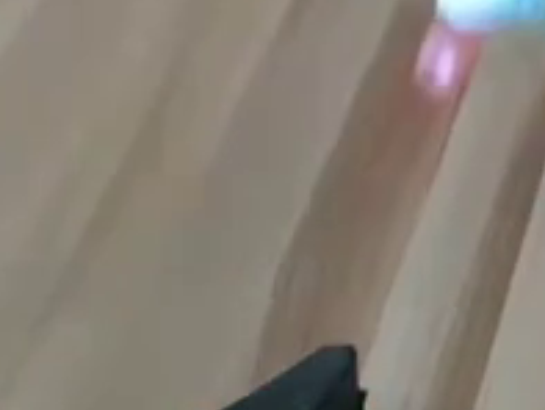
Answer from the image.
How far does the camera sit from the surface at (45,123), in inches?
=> I'd estimate 14.6 in.
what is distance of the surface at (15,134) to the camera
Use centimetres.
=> About 36.9 cm from the camera.
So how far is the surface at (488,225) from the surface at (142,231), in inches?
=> That's roughly 5.4 in.
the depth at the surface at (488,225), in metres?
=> Roughly 0.367 m.
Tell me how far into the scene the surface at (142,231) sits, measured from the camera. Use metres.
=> The surface at (142,231) sits about 0.354 m away.
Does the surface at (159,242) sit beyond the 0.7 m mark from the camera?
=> no
